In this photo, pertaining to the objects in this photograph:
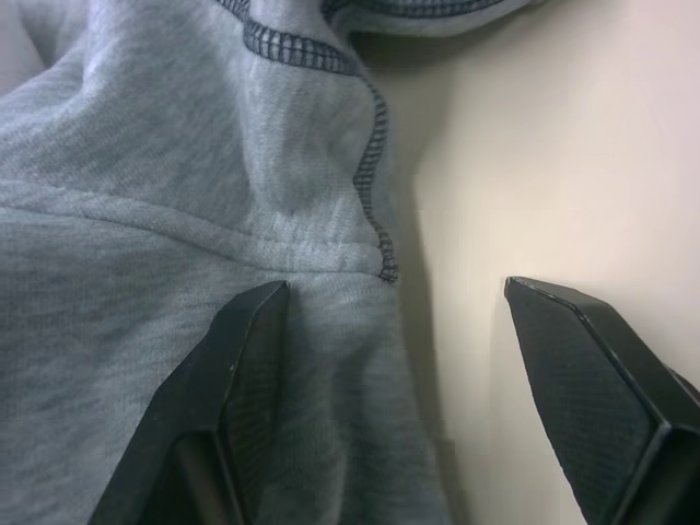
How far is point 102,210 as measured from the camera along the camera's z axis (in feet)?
0.281

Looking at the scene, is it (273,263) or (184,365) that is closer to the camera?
(184,365)

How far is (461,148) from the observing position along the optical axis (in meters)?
0.115

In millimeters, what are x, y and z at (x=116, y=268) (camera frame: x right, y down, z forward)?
(-46, 1, 84)

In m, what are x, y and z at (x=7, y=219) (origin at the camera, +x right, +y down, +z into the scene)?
(-0.063, -0.008, 0.078)

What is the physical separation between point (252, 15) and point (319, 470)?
93 mm

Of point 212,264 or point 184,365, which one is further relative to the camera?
point 212,264

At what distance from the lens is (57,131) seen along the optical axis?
0.085 metres

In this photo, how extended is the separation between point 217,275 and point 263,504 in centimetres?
4.7

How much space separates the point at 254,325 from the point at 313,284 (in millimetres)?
22

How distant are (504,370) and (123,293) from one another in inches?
3.33

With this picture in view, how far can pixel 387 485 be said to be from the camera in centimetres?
8.4

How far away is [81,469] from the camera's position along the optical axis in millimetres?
73

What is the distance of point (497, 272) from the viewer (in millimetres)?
106

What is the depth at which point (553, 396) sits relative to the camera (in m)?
0.082

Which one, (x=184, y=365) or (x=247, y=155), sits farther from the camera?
(x=247, y=155)

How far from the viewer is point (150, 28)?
98 millimetres

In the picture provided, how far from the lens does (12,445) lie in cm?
7.4

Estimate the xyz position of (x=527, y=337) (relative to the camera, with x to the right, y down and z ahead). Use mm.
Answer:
(39, 16, 94)

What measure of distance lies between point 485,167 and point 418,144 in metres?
0.021

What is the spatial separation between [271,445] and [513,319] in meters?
0.060
